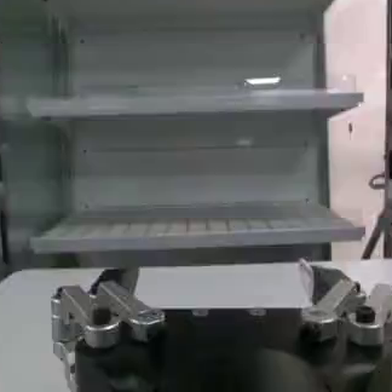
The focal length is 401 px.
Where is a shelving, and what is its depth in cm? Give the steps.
Location: (196, 104)
Edges: (27, 108), (363, 98)
Size in pixels = √((363 − 27)² + (108 − 98)²) = 336 px
True size ≈ 90.4 cm
Distance from the camera = focal length × true size ÷ size in pixels = 401 × 90.4 ÷ 336 = 107.9 cm
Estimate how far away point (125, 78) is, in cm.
142.3
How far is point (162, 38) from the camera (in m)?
1.417
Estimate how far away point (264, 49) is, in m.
1.432
